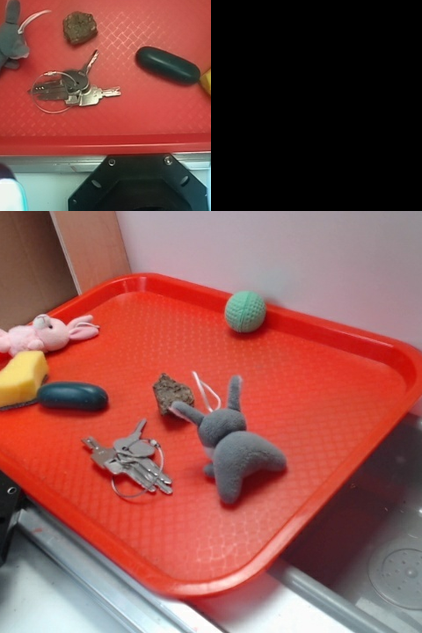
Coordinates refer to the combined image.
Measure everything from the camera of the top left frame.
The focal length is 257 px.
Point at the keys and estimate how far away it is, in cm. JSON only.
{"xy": [70, 88], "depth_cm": 28.0}
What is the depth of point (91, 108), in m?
0.284
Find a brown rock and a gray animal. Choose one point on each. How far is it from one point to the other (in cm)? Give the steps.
Brown rock: pixel (80, 28), depth ~ 26.6 cm
Gray animal: pixel (1, 42), depth ~ 25.1 cm
Gap across the image ~ 7.8 cm
Depth gap = 26.6 - 25.1 = 1.5 cm
Total distance = sqrt(gap across the image**2 + depth gap**2) = sqrt(7.8**2 + 1.5**2) = 7.9 cm
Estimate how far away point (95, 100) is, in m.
0.280
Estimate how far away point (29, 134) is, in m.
0.281
